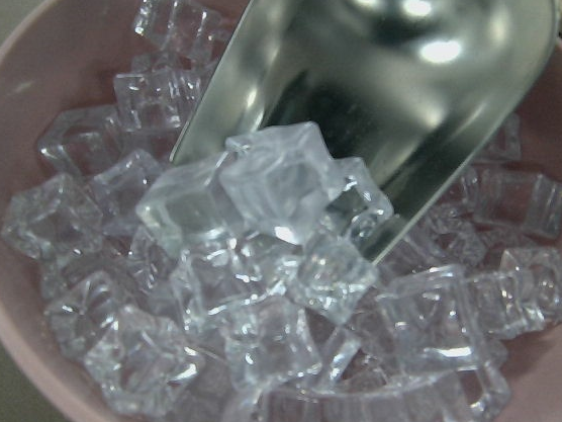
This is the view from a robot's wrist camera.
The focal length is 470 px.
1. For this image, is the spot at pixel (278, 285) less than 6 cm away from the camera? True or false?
false
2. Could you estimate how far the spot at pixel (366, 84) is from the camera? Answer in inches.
6.0 in
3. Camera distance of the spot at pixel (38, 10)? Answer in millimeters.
148 mm
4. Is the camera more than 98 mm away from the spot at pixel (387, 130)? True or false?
true
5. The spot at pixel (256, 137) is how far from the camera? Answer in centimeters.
11.9 cm
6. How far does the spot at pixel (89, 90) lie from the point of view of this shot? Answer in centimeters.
17.1 cm
